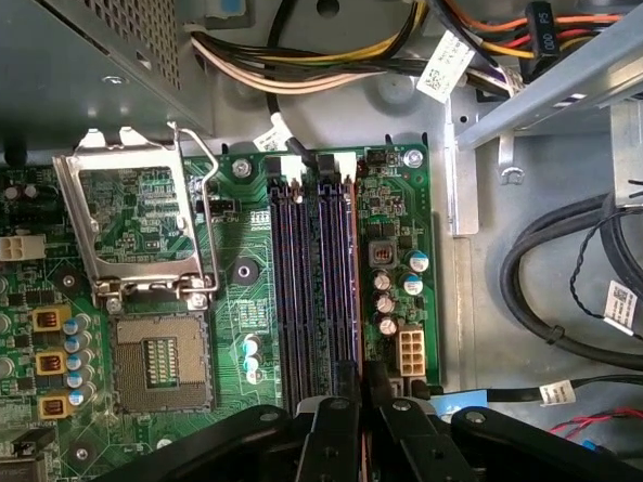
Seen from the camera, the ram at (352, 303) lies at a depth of 17 centimeters.
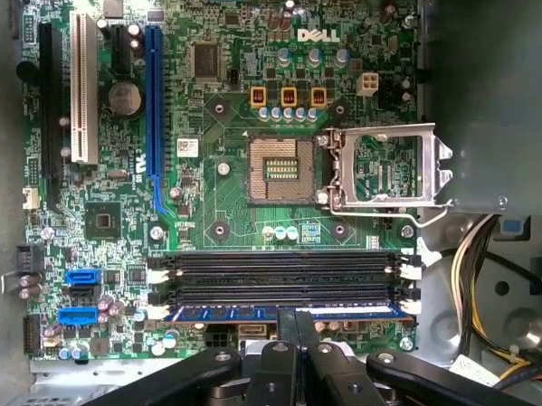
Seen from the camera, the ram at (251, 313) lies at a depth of 20 centimeters.
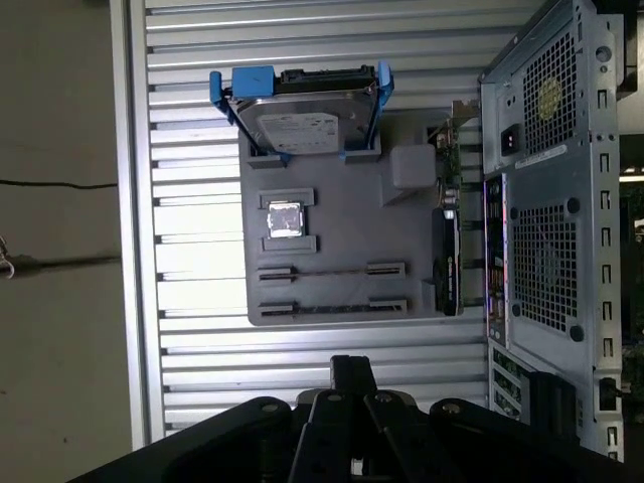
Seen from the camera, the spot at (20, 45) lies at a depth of 125 centimeters.
